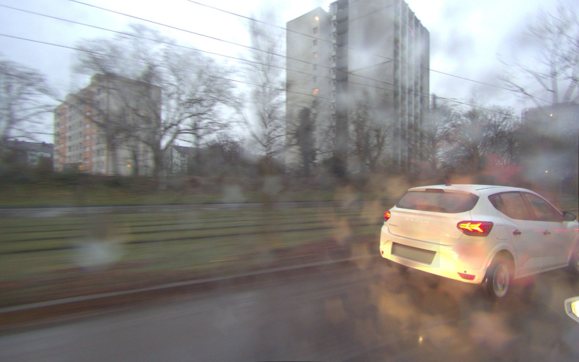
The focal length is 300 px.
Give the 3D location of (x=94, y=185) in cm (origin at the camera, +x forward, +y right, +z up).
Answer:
(2180, -1446, -19)

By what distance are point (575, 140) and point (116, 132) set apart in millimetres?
47377

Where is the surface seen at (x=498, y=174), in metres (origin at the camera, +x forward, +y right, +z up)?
(52.13, 36.25, 1.47)

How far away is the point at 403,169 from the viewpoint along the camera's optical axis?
133 ft

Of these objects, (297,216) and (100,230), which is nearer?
(100,230)

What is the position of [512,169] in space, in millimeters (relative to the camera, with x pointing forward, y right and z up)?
(57069, 42372, 2427)

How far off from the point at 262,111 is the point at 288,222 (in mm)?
5142

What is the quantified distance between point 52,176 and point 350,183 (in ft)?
89.2

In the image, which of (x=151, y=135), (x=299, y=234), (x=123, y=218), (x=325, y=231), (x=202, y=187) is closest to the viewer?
(x=299, y=234)

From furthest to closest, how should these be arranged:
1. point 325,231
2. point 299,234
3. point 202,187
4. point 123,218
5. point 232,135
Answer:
point 232,135 > point 202,187 > point 123,218 > point 325,231 > point 299,234

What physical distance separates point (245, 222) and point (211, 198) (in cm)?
1413

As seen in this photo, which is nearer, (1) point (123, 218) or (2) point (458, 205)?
(2) point (458, 205)

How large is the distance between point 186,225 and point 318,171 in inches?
1076

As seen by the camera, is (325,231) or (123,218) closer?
(325,231)

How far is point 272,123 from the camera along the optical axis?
5.74 m

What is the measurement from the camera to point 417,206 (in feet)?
11.8

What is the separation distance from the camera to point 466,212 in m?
3.65

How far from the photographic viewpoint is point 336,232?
317 inches

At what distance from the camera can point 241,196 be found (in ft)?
82.9

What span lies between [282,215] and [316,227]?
3.54 metres

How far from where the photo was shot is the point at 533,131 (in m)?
29.8

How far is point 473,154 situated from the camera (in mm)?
25559

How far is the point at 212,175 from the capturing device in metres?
27.4
